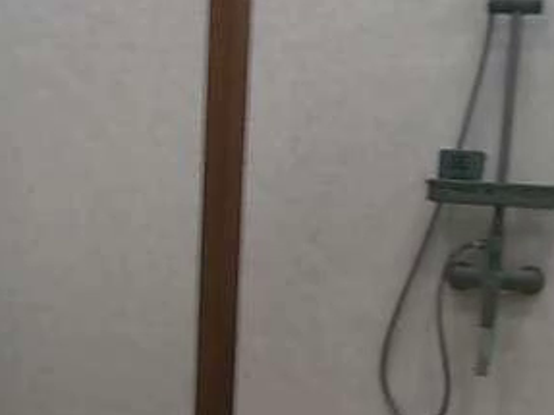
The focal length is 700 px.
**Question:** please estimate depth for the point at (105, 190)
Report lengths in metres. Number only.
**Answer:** 1.70

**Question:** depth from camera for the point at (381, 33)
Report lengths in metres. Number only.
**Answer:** 1.52

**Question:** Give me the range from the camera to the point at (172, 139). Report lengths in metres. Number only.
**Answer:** 1.65

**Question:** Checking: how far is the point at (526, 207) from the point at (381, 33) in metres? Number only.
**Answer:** 0.48

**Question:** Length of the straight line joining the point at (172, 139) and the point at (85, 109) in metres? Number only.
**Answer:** 0.24

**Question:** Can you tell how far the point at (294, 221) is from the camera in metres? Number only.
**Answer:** 1.56

